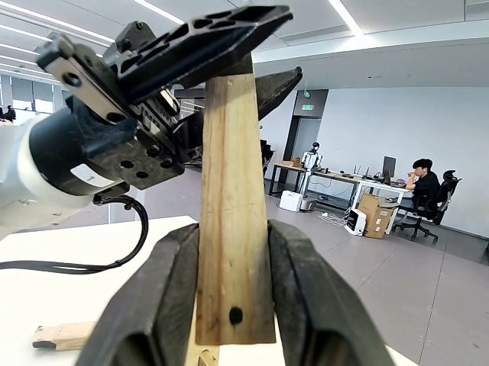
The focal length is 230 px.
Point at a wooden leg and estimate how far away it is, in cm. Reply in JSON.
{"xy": [234, 305], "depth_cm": 8.2}
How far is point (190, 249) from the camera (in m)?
0.084
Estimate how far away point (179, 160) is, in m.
0.159
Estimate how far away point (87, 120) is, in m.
0.126
